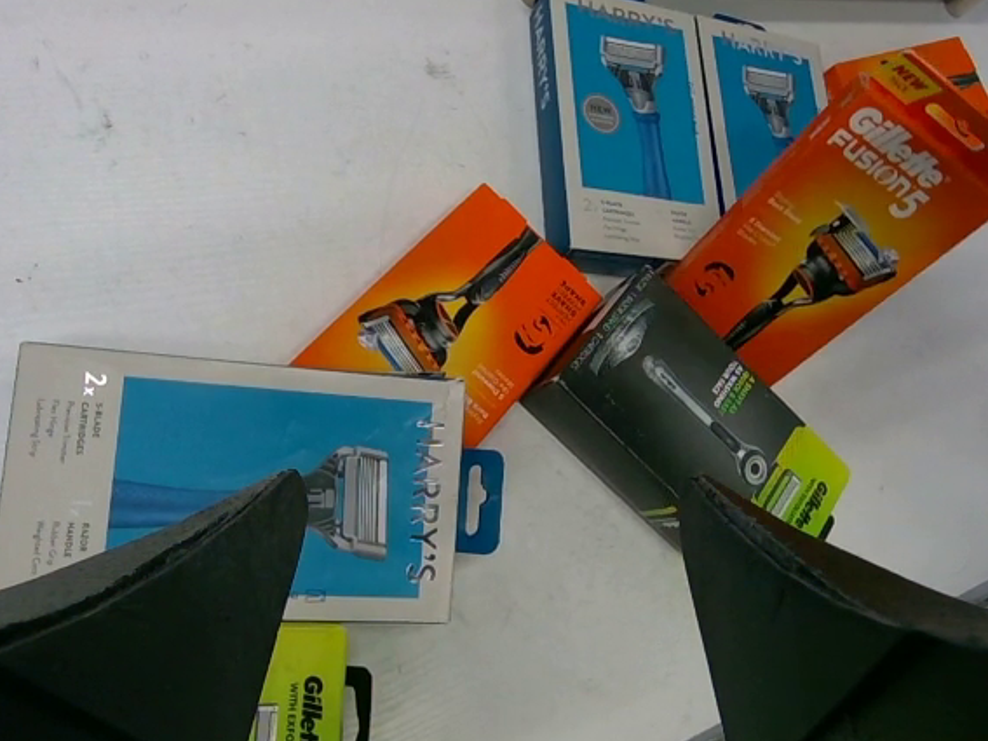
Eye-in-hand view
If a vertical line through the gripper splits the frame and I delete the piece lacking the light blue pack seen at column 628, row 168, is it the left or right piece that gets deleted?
left
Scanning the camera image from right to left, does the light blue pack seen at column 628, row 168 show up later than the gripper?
no
